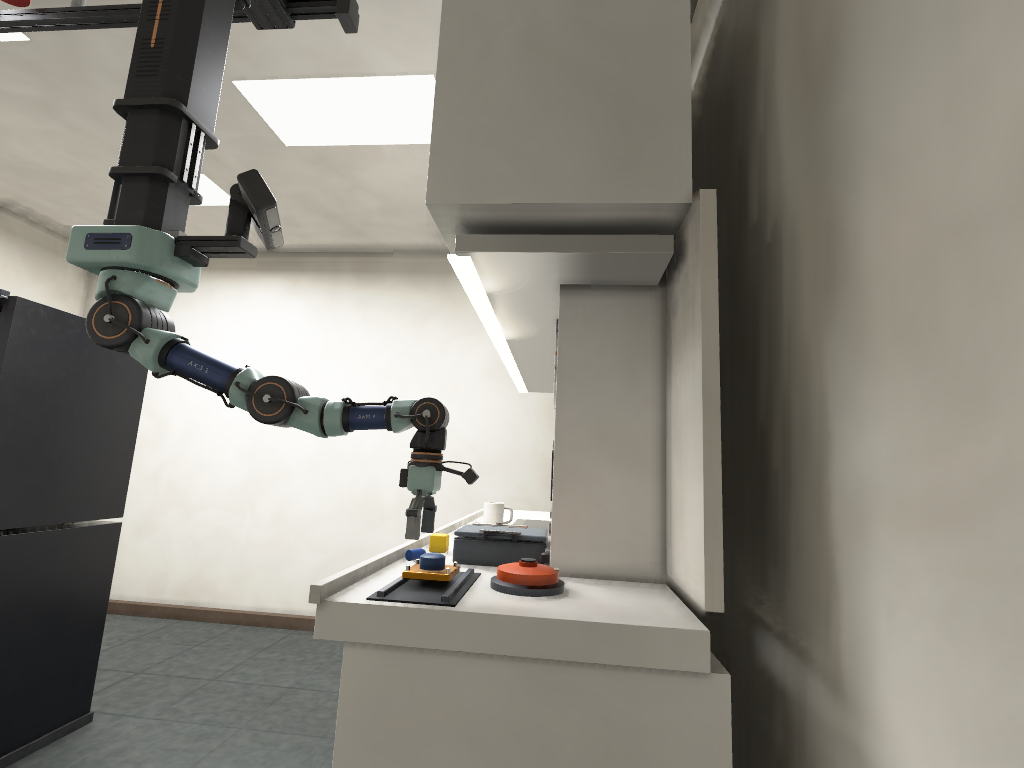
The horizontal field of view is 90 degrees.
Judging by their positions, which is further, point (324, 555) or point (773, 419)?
point (324, 555)

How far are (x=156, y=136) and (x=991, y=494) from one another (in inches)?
57.66

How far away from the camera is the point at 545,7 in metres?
1.077

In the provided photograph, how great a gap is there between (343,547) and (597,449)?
2995mm

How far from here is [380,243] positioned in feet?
12.524

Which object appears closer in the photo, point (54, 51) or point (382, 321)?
point (54, 51)

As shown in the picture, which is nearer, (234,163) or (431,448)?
(431,448)

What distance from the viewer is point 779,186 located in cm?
101.5

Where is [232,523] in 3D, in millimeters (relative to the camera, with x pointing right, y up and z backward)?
(-2030, -1013, -3724)

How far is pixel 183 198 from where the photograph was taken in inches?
44.14

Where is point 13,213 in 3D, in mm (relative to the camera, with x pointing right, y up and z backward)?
(-3500, 1197, -3600)

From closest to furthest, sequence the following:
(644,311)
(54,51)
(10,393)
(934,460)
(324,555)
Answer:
1. (934,460)
2. (644,311)
3. (10,393)
4. (54,51)
5. (324,555)

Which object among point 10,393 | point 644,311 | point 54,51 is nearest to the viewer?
point 644,311

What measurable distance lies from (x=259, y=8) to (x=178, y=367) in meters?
1.133

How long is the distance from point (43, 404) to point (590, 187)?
7.155 feet

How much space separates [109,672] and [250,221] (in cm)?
286.0

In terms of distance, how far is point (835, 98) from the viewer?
0.809 m

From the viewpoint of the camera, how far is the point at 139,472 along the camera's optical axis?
151.99 inches

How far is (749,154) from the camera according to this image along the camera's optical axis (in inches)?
47.00

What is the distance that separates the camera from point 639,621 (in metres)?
0.803

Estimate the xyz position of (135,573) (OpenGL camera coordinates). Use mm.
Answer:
(-2739, -1379, -3730)

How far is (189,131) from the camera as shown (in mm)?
1112

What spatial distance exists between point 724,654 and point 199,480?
381.5 cm
